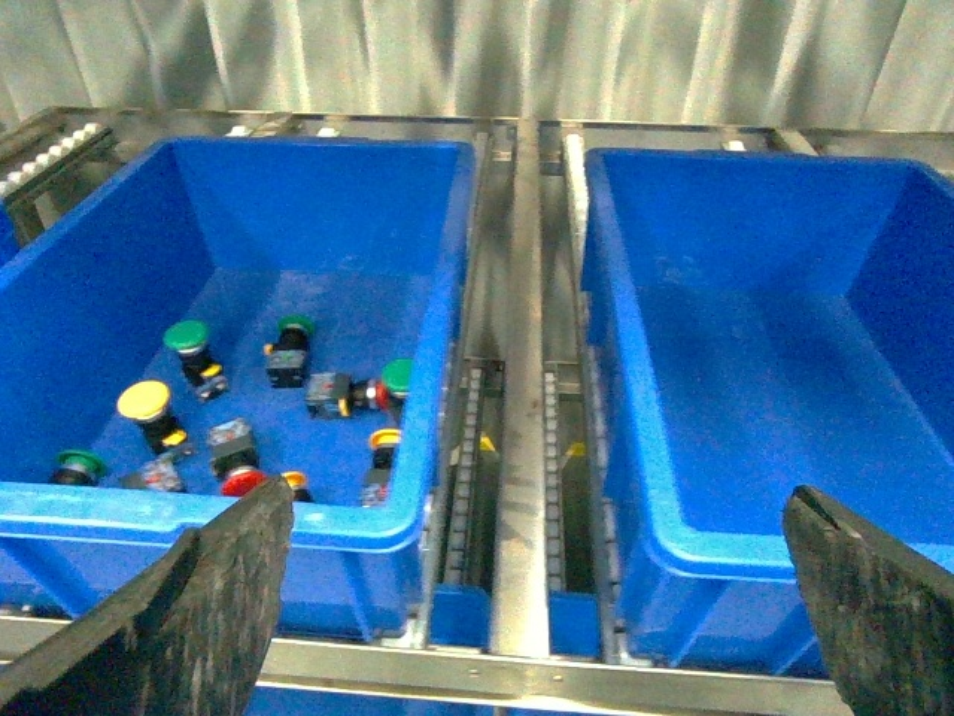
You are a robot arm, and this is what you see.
Is the breadth of the yellow cap at 143,402 smaller than 3 cm? (yes/no)

No.

Is the yellow cap at 143,402 farther from the camera than the box at 772,291, or is it the other way around?

The box.

What distance separates the box at 772,291 from the yellow cap at 143,402?

70.8 cm.

